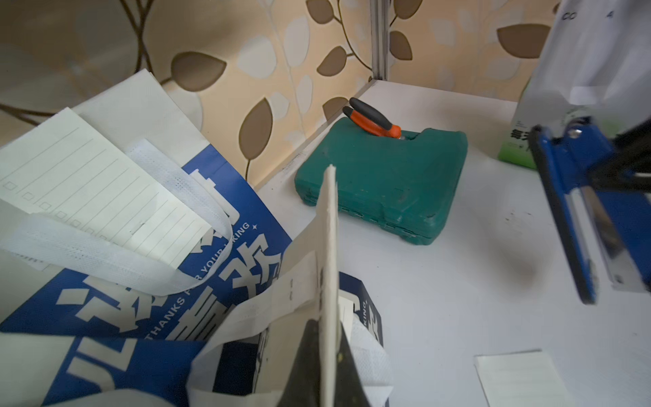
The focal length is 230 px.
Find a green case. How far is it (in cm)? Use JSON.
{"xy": [396, 177], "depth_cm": 33.8}
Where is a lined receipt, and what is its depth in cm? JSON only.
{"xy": [68, 177], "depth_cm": 17.2}
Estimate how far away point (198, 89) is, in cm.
35.3
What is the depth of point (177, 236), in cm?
22.4
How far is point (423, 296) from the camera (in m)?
0.285
